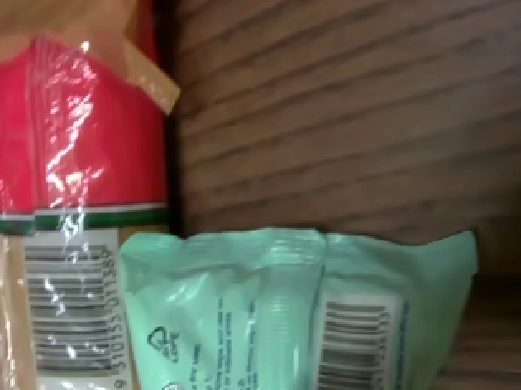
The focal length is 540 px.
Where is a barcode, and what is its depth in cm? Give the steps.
Location: (358, 314)
Edges: (318, 360), (387, 368)
Span in pixels = √((387 − 318)² + (368 − 360)²) = 69 px
True span ≈ 1.4 cm
Distance from the camera = focal length × true span ÷ span in pixels = 540 × 1.4 ÷ 69 = 11.0 cm
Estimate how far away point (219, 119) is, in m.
0.142
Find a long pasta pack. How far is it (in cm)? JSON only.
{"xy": [33, 88], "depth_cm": 13.3}
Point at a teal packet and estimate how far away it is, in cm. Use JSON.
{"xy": [295, 323], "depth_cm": 11.5}
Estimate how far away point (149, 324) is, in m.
0.130
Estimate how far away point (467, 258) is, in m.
0.116
